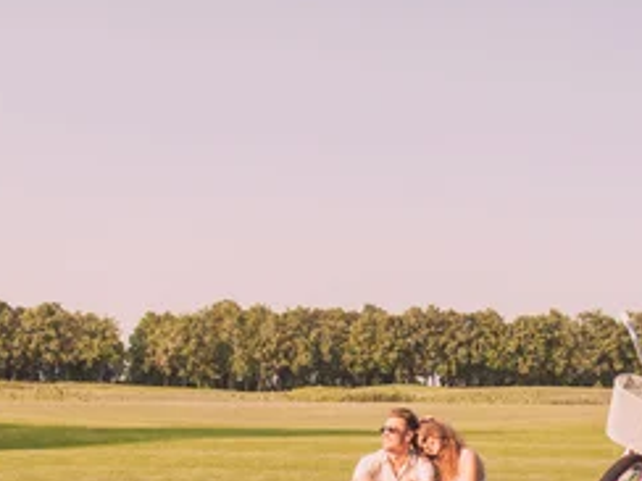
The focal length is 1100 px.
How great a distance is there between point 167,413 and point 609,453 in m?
30.6

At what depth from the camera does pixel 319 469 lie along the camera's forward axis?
18163mm

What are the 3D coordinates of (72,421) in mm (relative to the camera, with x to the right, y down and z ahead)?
(-9050, 6668, 40253)

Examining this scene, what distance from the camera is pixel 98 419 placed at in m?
44.2

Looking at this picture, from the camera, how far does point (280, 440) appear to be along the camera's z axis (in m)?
27.8

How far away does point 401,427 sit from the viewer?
872cm

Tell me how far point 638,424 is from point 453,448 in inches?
109

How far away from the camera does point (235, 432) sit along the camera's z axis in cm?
3330

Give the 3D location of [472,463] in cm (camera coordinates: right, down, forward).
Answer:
(123, 182, 872)

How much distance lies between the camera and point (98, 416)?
47083mm

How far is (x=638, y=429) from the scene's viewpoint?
20.4ft

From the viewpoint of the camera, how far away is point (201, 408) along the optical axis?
59.8m

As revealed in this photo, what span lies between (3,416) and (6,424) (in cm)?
666

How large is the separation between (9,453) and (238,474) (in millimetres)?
7294

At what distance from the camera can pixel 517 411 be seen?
56.8 m

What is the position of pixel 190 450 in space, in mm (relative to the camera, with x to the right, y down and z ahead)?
(-2711, 4407, 22799)
